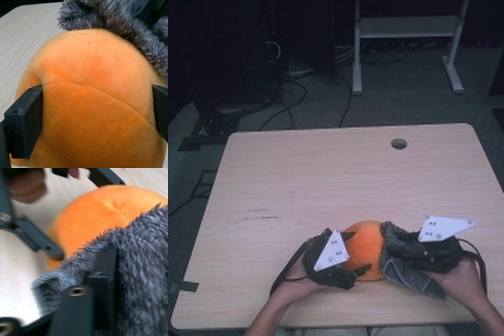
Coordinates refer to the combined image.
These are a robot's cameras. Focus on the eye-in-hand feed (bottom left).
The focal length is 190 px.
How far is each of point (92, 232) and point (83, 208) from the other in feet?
0.074

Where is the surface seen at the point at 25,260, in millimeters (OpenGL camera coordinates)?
(-66, -9, -244)

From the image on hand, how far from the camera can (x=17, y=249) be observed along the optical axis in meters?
0.257

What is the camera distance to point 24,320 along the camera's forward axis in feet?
0.641

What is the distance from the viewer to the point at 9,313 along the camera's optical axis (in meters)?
0.202

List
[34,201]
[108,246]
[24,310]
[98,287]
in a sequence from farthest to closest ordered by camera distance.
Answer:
[34,201] > [24,310] > [108,246] > [98,287]

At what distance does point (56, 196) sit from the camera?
0.323 metres

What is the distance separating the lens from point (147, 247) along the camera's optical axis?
0.081 m

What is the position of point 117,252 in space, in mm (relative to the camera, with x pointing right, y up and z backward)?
(15, 0, -87)

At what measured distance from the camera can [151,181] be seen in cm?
33.0

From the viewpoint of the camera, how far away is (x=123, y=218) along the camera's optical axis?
11.2cm

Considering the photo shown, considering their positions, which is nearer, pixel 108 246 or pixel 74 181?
pixel 108 246

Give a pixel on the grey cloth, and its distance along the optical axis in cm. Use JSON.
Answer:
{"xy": [148, 250], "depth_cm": 8.0}

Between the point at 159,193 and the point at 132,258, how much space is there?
268 millimetres

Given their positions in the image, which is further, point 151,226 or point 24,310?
point 24,310

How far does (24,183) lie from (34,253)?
85 mm

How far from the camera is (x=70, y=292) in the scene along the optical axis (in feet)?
0.226

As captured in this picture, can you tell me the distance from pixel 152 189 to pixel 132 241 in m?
0.268
